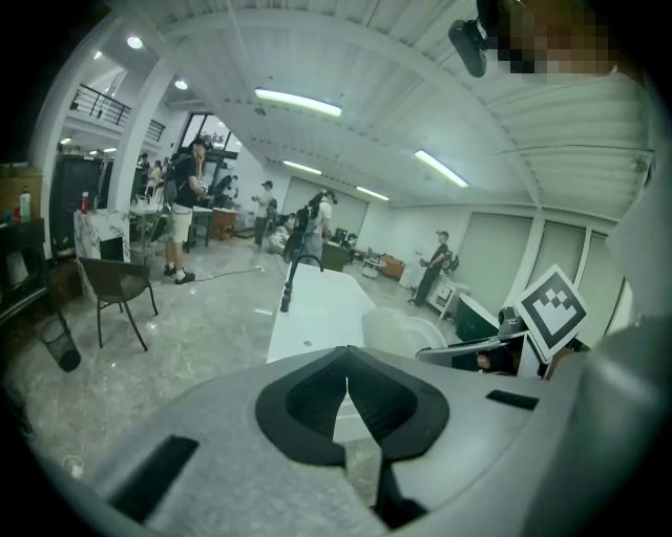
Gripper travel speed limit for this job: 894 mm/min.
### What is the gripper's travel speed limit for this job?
The gripper's travel speed limit is 894 mm/min.

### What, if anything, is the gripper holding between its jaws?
The gripper does not appear to be holding anything.

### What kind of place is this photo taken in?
A large indoor workspace with a shiny tiled floor

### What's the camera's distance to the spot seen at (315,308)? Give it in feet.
The z-distance from the camera to the spot seen at (315,308) is 3.2 feet.

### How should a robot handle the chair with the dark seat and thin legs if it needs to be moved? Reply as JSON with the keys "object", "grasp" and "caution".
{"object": "chair", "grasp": "hold it firmly by the top of the backrest or the frame", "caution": "lift it slightly and move it slowly so the legs do not scrape the floor or tip over"}

